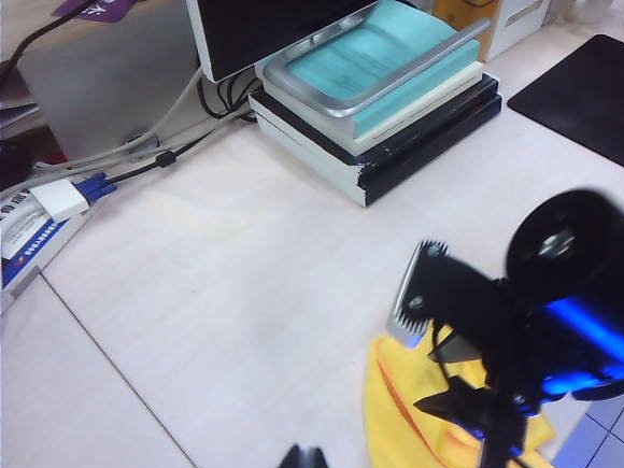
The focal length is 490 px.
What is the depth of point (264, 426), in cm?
43.7
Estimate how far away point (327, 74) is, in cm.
60.5
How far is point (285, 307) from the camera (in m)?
0.52
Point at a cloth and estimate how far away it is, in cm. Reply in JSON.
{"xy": [424, 457], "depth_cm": 42.2}
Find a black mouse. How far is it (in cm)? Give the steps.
Pixel: (15, 156)
Opposite edges: (16, 143), (16, 184)
Size in pixels = 184 - 143 = 41 px
True size ~ 4.6 cm
Distance = focal length * true size / size in pixels = 490 * 4.6 / 41 = 55.0 cm
